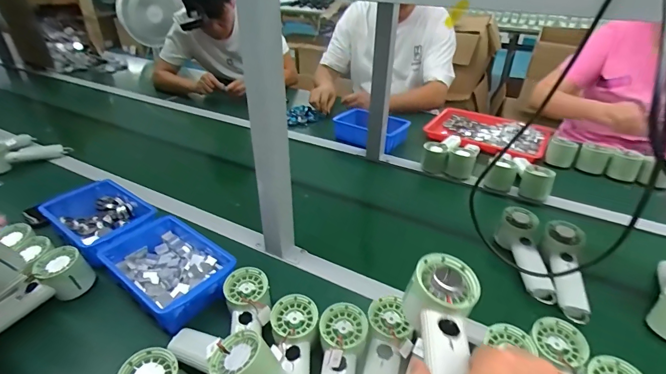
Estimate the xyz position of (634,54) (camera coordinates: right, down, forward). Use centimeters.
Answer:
(93.3, -41.2, 112.9)

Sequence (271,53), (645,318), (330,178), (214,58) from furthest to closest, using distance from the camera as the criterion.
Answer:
(214,58)
(330,178)
(645,318)
(271,53)

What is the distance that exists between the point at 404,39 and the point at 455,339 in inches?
49.84

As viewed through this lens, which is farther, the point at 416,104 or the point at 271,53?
the point at 416,104

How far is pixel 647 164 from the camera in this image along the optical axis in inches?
35.64

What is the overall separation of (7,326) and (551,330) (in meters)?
0.77

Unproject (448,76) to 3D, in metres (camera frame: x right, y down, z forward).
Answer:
(0.445, -0.426, 1.399)

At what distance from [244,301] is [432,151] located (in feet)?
2.01

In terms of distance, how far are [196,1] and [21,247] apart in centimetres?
95.8

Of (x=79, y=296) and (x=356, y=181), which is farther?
(x=356, y=181)

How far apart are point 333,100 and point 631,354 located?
1.02m

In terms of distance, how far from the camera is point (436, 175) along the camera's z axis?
955 mm

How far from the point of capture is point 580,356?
457 millimetres

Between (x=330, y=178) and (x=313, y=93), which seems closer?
(x=330, y=178)

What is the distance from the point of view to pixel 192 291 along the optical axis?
1.739 feet

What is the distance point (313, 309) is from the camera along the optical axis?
0.51 m

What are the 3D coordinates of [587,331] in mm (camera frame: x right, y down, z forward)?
(423, 241, 607)

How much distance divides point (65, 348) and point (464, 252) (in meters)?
0.98

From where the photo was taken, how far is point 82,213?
0.78m

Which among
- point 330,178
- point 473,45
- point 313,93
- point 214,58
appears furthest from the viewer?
point 473,45

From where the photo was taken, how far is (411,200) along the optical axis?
1.16m

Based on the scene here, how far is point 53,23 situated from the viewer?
68.28 inches

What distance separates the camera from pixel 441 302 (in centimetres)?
35.2
